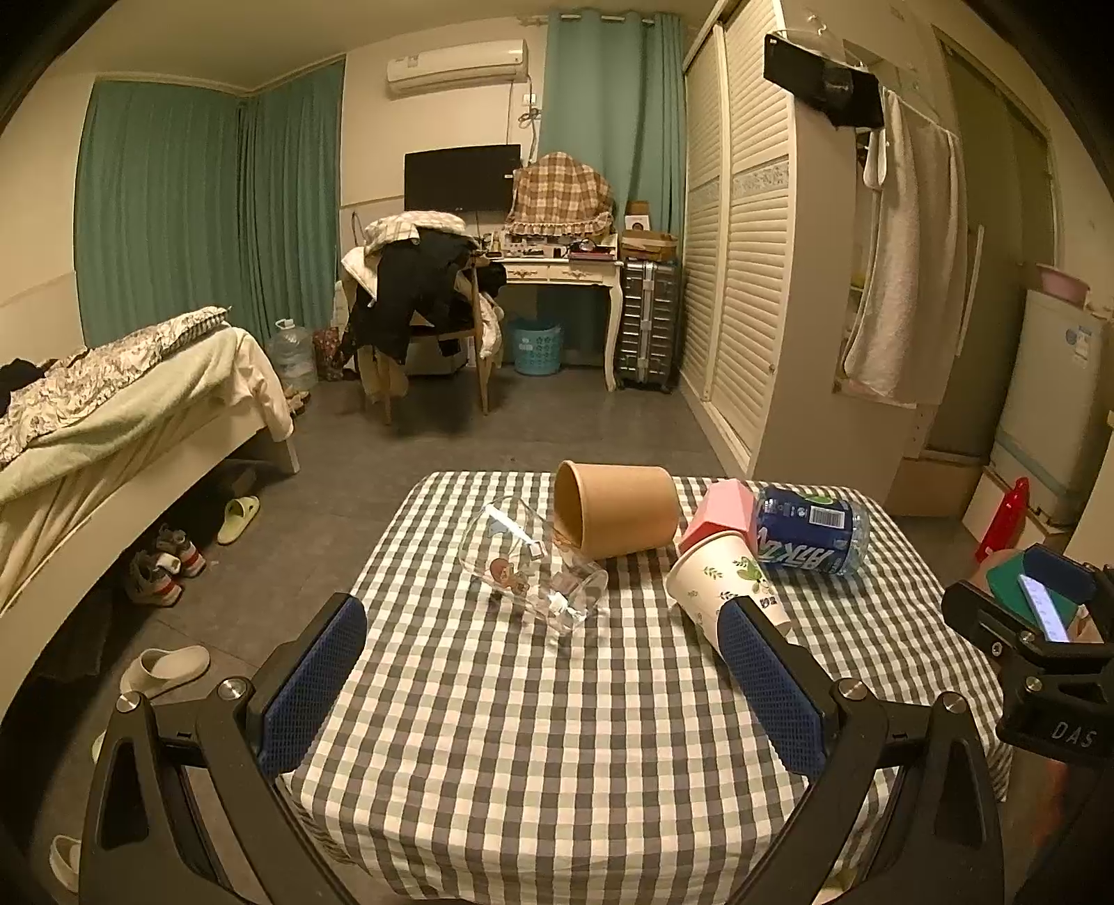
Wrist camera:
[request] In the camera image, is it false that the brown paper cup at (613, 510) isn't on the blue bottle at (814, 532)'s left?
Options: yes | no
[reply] yes
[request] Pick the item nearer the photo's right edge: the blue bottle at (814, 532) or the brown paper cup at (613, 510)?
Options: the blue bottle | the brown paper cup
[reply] the blue bottle
